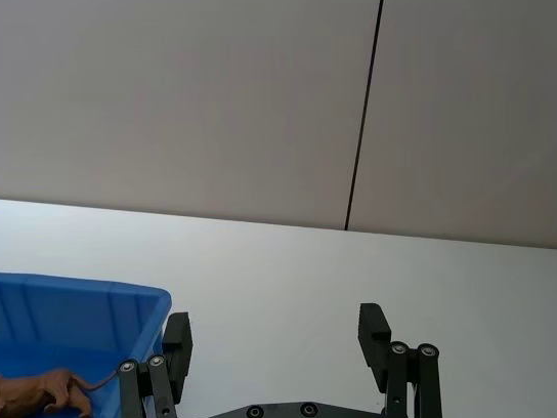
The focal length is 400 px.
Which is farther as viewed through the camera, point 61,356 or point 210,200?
point 210,200

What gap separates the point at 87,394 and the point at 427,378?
0.913ft

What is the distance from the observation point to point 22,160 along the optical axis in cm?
58.5

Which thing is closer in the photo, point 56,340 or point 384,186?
point 56,340

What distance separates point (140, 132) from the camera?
0.554m

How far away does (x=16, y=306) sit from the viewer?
335 millimetres

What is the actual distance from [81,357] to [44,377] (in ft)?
0.154

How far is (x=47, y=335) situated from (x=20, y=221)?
0.272 metres

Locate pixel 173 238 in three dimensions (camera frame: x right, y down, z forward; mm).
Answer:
(-142, 40, 538)

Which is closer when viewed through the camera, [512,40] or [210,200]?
[512,40]

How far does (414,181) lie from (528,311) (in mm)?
205

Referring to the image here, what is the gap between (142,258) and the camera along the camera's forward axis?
1.617 feet

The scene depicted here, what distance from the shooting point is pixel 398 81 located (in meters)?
0.498

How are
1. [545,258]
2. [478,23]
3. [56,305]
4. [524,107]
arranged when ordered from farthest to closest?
[545,258] → [524,107] → [478,23] → [56,305]

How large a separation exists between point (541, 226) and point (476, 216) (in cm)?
8.9

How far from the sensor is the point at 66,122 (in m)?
0.554

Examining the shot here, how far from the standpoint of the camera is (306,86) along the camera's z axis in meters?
0.510

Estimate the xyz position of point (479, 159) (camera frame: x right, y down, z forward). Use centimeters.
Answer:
(26.0, -6.4, 53.1)

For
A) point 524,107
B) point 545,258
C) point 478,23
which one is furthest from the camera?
point 545,258

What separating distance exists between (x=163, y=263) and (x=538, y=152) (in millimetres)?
490

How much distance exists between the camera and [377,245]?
55.5 centimetres

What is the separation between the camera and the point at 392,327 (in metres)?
0.416

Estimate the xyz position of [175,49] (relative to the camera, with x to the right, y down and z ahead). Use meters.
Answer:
(-0.129, -0.199, 0.503)
